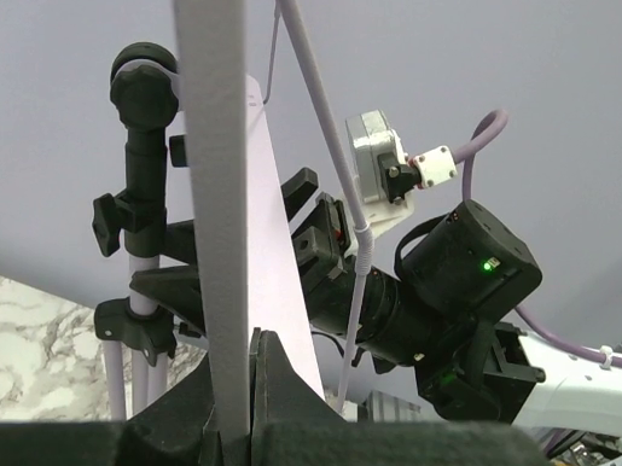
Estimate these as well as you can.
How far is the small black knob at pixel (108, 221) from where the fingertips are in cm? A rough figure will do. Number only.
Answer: 17
